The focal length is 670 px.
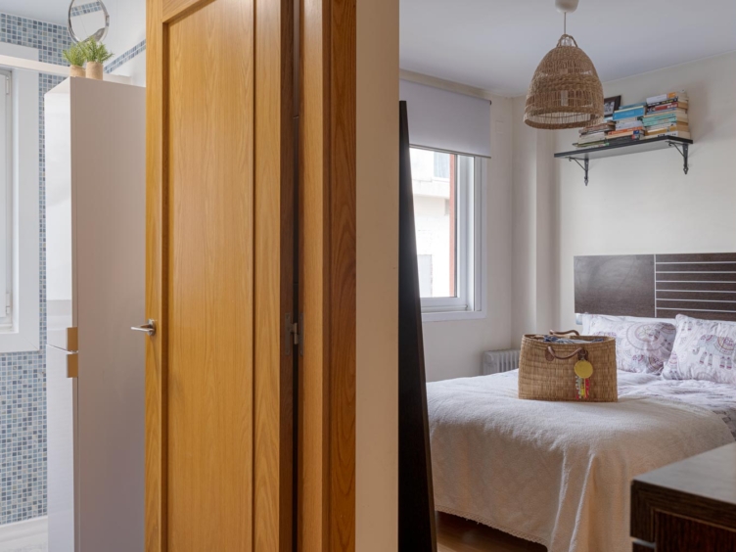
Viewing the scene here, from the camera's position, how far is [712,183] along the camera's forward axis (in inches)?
165

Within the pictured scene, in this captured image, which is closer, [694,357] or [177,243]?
[177,243]

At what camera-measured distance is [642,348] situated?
4004 mm

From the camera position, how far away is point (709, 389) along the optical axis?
335 centimetres

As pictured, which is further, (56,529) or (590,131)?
(590,131)

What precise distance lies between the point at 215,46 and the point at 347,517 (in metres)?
1.35

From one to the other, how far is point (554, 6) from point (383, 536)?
9.46ft

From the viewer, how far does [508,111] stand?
5.35 meters

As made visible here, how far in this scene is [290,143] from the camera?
1657mm

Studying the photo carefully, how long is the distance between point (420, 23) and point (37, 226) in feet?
7.65

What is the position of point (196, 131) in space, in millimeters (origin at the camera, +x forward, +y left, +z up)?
(2043, 525, 441)

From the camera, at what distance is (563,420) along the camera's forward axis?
106 inches

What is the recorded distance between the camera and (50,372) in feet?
8.70

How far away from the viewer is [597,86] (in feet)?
10.3

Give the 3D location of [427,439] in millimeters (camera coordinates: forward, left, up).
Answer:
(1863, -165, -457)

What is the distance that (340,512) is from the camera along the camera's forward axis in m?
1.57

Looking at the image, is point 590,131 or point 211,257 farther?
point 590,131

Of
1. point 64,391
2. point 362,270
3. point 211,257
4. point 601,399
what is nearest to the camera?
point 362,270

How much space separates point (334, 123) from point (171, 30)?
975 millimetres

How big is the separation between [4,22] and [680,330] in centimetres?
403

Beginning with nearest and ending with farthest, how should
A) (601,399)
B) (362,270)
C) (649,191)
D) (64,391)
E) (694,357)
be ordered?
(362,270) < (64,391) < (601,399) < (694,357) < (649,191)

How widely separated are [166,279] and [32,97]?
1.91 metres

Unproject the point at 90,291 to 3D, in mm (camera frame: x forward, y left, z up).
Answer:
(2471, 1025, -56)
